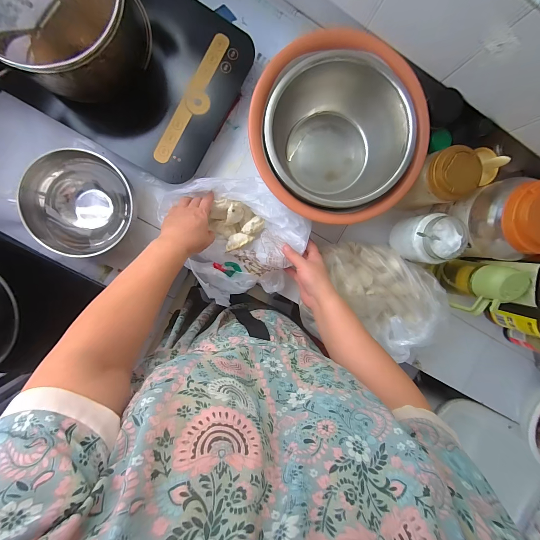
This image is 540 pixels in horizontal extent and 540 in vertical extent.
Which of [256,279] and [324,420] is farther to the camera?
[256,279]

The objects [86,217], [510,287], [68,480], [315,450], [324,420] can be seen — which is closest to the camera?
[68,480]

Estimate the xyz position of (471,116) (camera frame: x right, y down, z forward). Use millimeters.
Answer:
(347, -264, 473)

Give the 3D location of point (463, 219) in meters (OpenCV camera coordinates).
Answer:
(0.355, -0.092, 0.504)

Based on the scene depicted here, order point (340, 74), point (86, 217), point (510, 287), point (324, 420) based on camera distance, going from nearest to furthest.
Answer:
point (324, 420), point (340, 74), point (510, 287), point (86, 217)

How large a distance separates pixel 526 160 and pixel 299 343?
537 mm

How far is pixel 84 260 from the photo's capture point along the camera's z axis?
53.2 cm

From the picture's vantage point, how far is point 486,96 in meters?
0.44

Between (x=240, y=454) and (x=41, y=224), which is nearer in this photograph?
(x=240, y=454)

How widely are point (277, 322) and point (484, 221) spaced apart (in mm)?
423

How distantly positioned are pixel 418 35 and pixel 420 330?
0.48 m

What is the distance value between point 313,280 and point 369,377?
0.515 feet

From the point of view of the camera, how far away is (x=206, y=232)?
1.536 feet

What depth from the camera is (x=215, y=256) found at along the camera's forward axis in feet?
1.72

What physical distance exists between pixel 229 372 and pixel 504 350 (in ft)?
2.33

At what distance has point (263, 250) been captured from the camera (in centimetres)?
51.0

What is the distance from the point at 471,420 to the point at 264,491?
89.2cm

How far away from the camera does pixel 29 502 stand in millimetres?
162

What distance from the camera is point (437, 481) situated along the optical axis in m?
0.22

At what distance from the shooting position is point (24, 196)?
0.45 m

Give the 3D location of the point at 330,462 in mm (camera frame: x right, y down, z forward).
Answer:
(49, 156, 223)

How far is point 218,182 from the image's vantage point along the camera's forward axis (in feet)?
1.62

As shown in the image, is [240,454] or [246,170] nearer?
[240,454]
